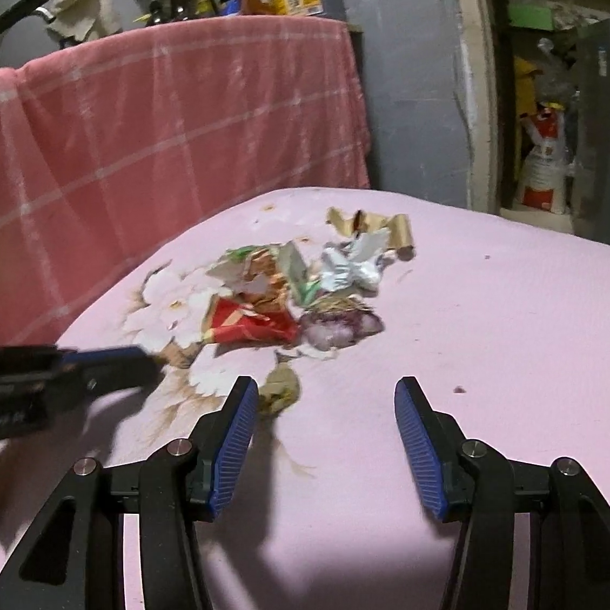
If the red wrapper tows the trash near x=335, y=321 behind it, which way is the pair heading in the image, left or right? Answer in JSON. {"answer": "left"}
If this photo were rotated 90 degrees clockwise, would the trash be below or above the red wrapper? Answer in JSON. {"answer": "below"}
